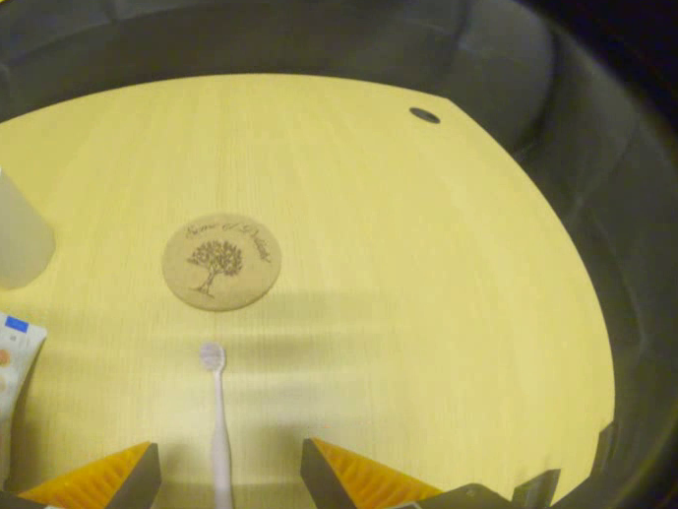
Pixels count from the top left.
Question: Of the two, the coaster located at (221, 261) and the pale pink toothbrush located at (221, 447), which is closest to the camera?
Answer: the pale pink toothbrush

Question: State how much farther from the camera the desk located at (388, 334) is than point (391, 506). In meters, please.
Answer: 0.167 m

Question: Need depth of the tube located at (3, 383) from the camera. In meters, please.
Answer: 0.105 m

Question: the camera and point (280, 174) less than 0.7 m apart? (yes/no)
Answer: yes

